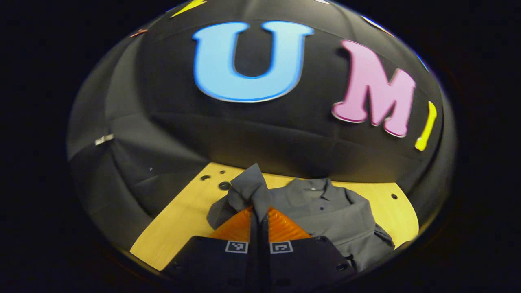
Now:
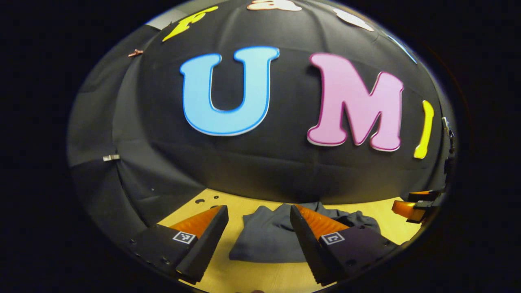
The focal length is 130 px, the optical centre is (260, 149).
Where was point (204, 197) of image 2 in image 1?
[210, 173]
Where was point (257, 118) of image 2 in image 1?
[286, 86]
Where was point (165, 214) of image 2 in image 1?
[167, 197]
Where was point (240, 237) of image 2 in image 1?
hidden
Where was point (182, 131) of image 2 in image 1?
[189, 100]
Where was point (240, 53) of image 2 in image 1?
[269, 24]
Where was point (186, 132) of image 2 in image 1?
[194, 101]
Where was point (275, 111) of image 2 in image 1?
[303, 83]
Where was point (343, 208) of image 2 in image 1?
[349, 186]
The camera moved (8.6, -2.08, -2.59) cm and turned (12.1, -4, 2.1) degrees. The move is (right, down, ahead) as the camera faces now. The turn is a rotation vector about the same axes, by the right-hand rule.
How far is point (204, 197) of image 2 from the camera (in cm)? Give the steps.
In image 1: (210, 173)
Lens distortion: too large to triangulate
Estimated depth: about 54.3 cm
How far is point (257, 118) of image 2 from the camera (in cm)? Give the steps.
In image 1: (286, 86)
Lens distortion: too large to triangulate
Estimated depth: about 34.5 cm
